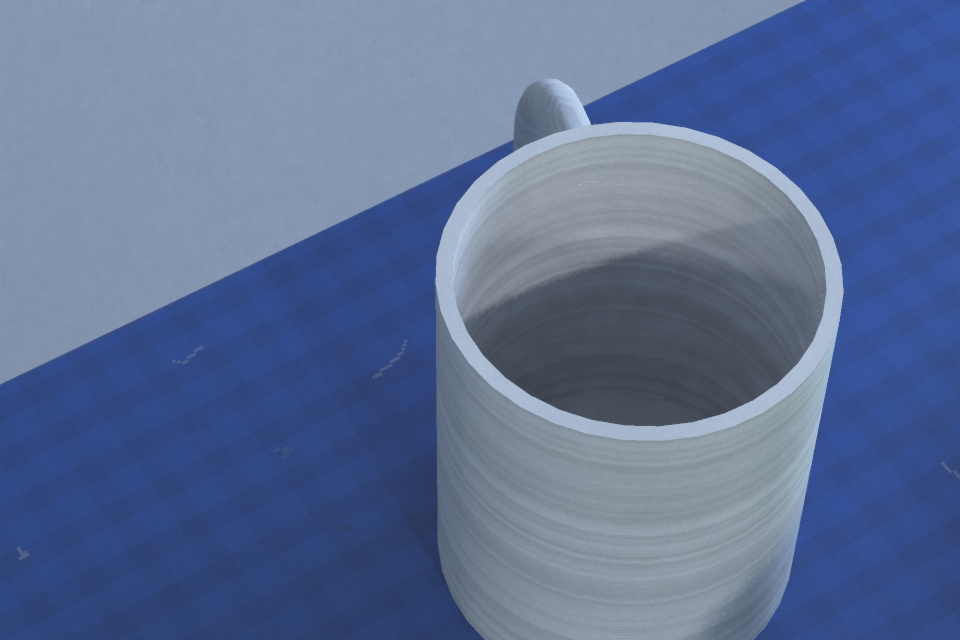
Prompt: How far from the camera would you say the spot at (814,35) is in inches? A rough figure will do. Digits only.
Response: 24

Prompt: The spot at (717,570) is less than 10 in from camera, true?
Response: no

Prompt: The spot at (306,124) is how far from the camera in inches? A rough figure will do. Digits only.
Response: 64

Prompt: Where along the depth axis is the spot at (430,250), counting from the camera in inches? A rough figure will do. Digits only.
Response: 22

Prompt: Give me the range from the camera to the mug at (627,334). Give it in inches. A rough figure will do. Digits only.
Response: 21

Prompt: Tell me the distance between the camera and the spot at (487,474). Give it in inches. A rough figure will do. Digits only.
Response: 18

